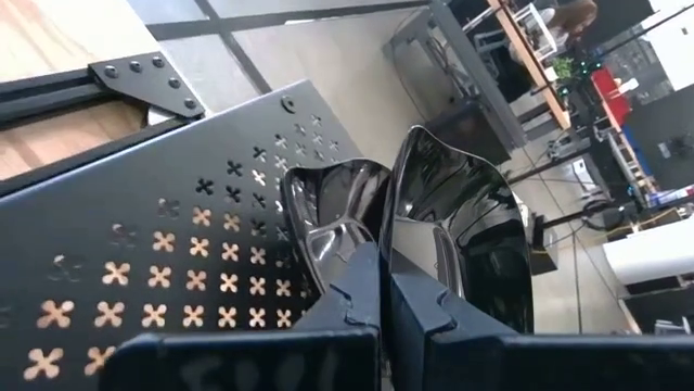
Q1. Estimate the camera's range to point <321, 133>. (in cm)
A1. 18.8 centimeters, roughly.

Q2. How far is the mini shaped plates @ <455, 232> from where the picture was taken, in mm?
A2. Roughly 147 millimeters.

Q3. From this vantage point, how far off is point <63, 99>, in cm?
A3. Maybe 23.0 centimeters.

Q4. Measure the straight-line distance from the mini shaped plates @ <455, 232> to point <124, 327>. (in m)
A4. Looks like 0.120 meters.

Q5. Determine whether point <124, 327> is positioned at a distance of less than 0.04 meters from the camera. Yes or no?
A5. No

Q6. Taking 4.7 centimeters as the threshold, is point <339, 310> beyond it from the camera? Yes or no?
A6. Yes

